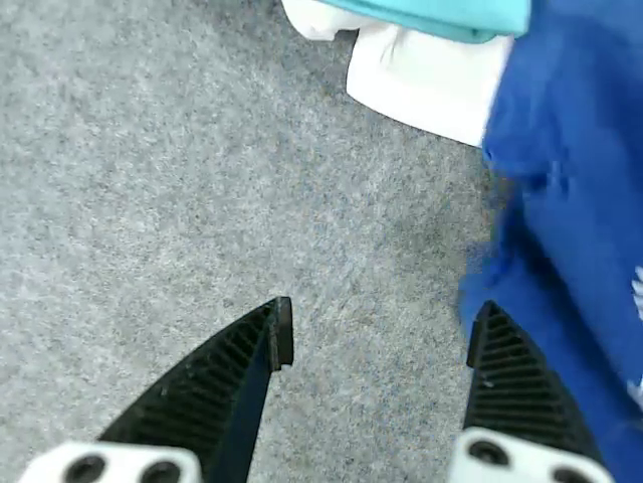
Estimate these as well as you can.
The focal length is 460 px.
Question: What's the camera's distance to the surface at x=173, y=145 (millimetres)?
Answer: approximately 186 millimetres

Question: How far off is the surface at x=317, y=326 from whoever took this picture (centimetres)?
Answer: approximately 20.2 centimetres

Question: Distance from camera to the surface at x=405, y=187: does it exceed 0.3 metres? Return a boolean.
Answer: false

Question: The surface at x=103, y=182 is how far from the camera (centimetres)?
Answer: approximately 19.1 centimetres

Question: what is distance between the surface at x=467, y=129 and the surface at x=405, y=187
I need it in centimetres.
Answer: approximately 3.2 centimetres

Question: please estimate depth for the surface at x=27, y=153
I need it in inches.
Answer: approximately 7.4 inches

